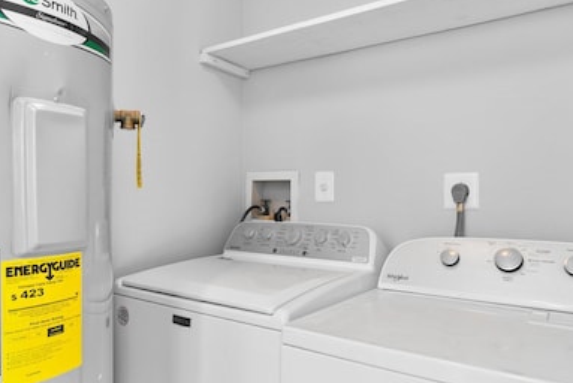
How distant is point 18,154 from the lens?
69cm

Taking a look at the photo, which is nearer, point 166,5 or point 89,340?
point 89,340

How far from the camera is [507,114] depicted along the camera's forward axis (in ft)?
4.59

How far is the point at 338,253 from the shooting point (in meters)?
1.44

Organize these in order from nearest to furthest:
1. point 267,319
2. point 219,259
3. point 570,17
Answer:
1. point 267,319
2. point 570,17
3. point 219,259

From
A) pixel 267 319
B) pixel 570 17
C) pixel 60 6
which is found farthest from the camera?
pixel 570 17

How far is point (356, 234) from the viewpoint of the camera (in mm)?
1450

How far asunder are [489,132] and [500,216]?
29 cm

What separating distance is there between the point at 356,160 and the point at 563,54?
755 millimetres

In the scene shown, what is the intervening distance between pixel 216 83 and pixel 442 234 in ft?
3.77

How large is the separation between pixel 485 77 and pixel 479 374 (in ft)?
3.57

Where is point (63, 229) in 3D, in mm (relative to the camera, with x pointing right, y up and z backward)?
(-404, -70, -748)

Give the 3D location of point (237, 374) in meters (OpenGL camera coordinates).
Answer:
(-0.12, -0.43, -0.97)

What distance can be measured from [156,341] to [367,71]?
4.12 ft

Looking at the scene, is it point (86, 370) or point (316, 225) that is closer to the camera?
point (86, 370)

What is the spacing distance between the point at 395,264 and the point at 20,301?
1020mm

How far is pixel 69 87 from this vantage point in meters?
0.77

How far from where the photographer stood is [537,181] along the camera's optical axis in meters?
1.35

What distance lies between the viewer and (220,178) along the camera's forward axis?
190 cm

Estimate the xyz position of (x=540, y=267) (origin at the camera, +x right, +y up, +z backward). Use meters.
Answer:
(0.67, -0.20, -1.11)

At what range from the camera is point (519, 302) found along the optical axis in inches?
42.5

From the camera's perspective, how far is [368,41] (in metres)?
1.62

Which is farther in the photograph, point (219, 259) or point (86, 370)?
point (219, 259)
